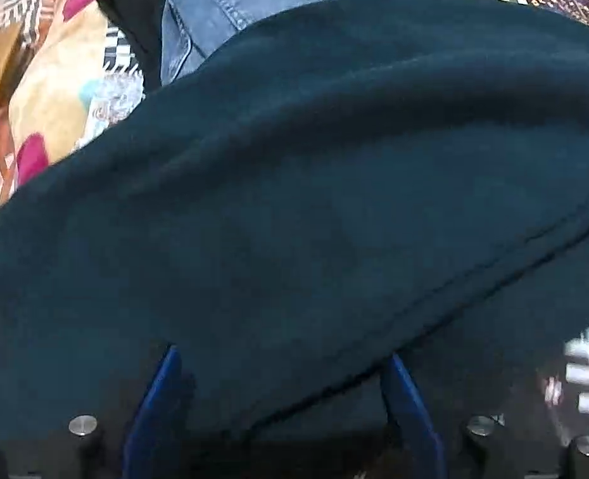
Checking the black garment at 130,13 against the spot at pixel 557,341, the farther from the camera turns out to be the black garment at 130,13.
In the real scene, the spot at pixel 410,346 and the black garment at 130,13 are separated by 43 cm, point to point.
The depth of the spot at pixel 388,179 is 13 cm.
